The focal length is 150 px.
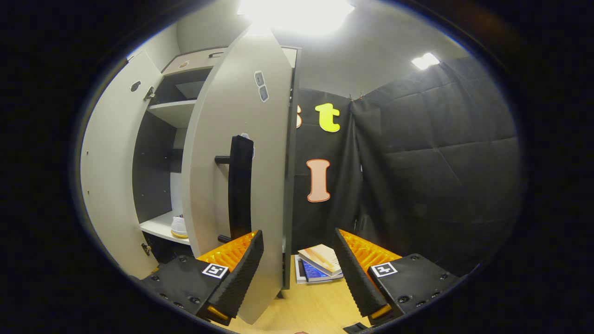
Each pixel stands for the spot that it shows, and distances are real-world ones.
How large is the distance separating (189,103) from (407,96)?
1.104m

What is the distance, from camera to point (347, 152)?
1.107 m

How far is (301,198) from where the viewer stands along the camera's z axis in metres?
0.952

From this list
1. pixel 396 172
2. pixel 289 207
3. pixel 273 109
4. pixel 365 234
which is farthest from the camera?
pixel 365 234

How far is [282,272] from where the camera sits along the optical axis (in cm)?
33.9

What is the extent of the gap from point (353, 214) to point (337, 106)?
1018 mm

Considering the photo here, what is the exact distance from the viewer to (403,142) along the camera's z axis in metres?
0.683

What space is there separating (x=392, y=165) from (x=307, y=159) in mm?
556

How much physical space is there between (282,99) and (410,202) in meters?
0.799

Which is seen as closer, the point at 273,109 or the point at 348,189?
the point at 273,109

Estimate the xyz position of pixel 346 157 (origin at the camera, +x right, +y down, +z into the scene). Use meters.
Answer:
(0.371, -0.115, 1.097)

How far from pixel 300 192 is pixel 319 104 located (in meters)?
0.805

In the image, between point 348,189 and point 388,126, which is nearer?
point 388,126

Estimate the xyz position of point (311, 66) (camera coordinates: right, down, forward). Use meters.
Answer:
(0.128, -1.129, 1.085)

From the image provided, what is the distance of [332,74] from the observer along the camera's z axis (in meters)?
1.129

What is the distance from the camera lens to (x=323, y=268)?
1.737ft

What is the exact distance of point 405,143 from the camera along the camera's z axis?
66.3 cm

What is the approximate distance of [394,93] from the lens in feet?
2.384

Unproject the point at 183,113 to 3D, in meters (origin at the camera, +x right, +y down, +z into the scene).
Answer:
(-0.416, -0.232, 0.376)

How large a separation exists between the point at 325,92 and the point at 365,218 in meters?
1.230

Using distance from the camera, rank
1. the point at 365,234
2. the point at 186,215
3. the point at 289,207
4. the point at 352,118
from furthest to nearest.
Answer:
the point at 352,118
the point at 365,234
the point at 289,207
the point at 186,215

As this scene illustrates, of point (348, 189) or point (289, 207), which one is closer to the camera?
point (289, 207)

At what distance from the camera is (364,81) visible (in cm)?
110.7
